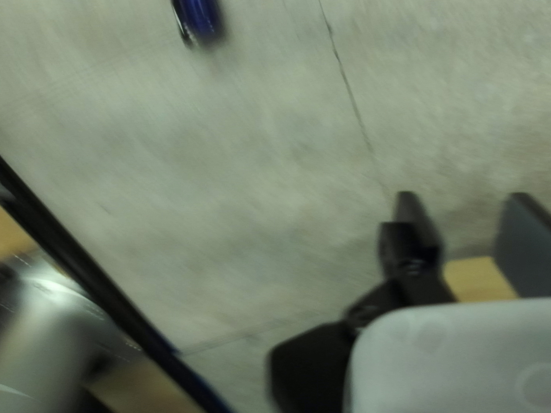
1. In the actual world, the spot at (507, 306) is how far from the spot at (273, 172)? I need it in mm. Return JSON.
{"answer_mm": 298}
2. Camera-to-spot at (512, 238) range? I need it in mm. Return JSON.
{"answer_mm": 145}
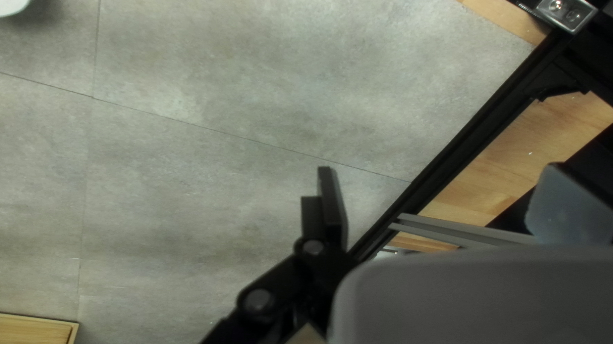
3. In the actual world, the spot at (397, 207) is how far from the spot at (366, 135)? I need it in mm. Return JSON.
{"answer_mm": 110}
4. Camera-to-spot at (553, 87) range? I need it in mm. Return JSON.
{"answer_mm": 274}
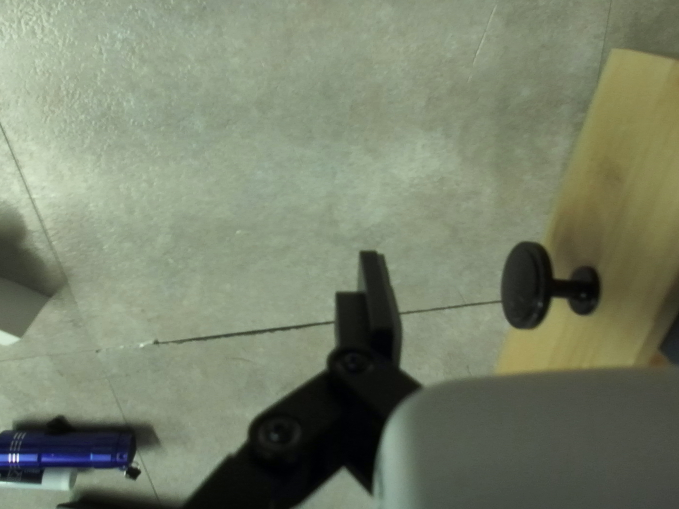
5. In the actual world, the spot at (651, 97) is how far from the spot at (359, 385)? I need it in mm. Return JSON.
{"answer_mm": 121}
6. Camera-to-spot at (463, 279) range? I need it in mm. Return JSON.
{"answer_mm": 319}
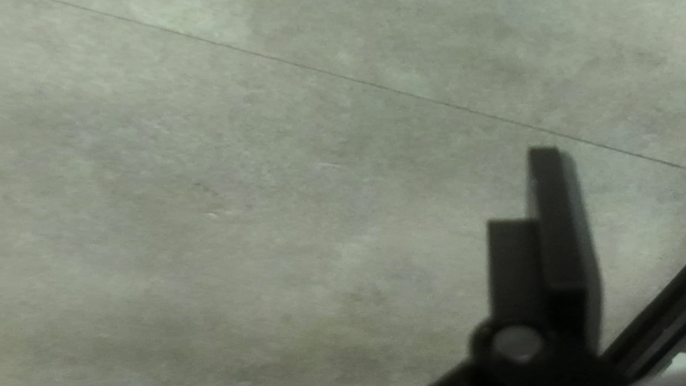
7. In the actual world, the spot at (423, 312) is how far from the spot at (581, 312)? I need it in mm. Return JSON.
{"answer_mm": 311}
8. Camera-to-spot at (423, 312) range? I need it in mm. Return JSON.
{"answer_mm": 419}
